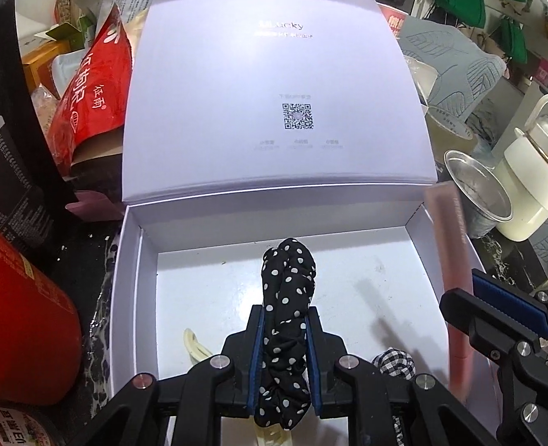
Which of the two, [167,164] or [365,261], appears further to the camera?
[365,261]

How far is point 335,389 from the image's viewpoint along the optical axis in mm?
65

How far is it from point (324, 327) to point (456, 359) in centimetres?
8.7

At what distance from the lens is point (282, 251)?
131 millimetres

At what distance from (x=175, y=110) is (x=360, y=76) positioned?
0.13 metres

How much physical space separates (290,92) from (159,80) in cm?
8.8

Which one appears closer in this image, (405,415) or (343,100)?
(405,415)

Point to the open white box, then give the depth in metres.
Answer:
(130,298), 0.117 metres

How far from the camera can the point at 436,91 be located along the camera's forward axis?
0.41m

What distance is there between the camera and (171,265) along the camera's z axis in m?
0.17

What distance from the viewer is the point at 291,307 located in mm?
108

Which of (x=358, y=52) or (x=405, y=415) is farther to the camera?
(x=358, y=52)

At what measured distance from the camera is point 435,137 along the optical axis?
27.3cm

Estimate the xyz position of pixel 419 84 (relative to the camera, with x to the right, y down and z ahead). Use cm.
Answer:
(17.8, -17.8, 24.5)

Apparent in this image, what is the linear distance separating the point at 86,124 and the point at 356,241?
0.735 feet

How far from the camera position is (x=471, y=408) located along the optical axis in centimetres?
10.4

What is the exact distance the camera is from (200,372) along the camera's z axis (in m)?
0.07

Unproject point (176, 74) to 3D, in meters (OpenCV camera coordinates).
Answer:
(-0.064, -0.100, 0.139)
